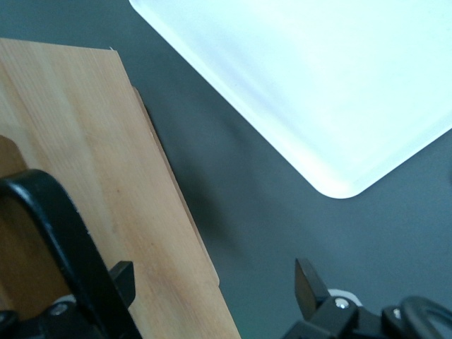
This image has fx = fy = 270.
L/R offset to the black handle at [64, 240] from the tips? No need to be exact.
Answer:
2 inches left
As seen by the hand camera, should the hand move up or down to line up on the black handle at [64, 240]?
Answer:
up
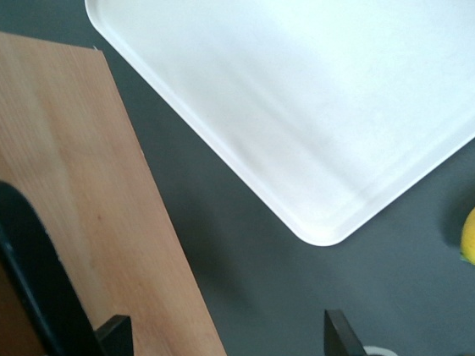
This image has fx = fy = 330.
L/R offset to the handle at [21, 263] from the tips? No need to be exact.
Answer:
2 inches left
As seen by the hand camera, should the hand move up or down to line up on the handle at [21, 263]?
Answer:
up
